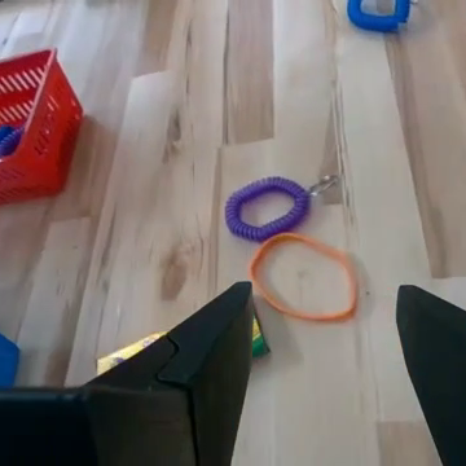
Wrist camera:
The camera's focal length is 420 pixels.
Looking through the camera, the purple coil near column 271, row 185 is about 27.8 cm away.
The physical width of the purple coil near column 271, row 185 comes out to 5.5 cm.
